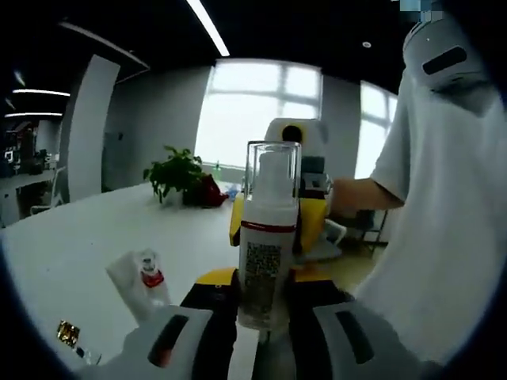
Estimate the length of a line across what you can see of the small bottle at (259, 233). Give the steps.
True span ≈ 2.9 cm
Opposite edges: (240, 232), (294, 237)
Apparent span = √((294 - 240)² + (237 - 232)²) = 54 px
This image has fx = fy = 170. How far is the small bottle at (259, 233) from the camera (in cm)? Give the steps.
Distance from the camera = focal length × true span / apparent span = 170 × 2.9 / 54 = 9.1 cm
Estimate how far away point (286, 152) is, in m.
0.084
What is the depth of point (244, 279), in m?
0.088
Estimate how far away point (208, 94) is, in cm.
224.8
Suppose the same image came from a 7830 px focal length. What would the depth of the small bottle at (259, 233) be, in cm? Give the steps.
Distance from the camera = focal length × true span / apparent span = 7830 × 2.9 / 54 = 420.5 cm
